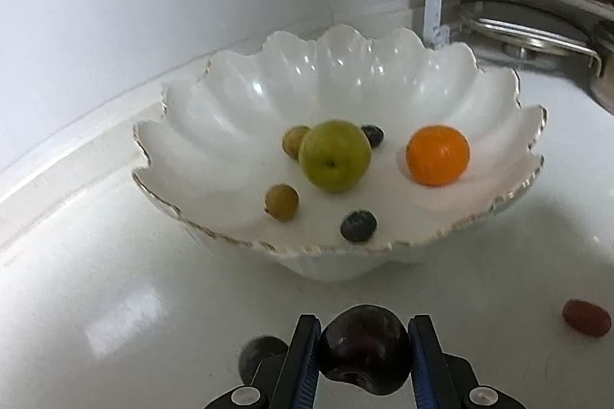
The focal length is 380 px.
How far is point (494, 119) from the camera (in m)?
0.272
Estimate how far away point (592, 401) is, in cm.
16.2
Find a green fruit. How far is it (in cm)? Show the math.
Location: (335, 149)
Edges: (310, 180), (360, 129)
Size in the image = sqrt((360 - 310)^2 + (180 - 129)^2) = 71 px
True size ≈ 4.7 cm
Depth = focal length * true size / size in the image = 380 * 4.7 / 71 = 25.2 cm
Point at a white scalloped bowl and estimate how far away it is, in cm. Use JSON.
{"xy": [216, 154], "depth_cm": 28.1}
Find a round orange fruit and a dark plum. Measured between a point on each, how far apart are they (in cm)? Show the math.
Round orange fruit: at (437, 151), depth ≈ 24.6 cm
Dark plum: at (366, 348), depth ≈ 10.0 cm
Gap in the image plane ≈ 9.7 cm
Depth gap = 24.6 - 10.0 = 14.6 cm
Distance = sqrt(gap in the image plane^2 + depth gap^2) = sqrt(9.7^2 + 14.6^2) = 17.5 cm
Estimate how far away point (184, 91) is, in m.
0.272
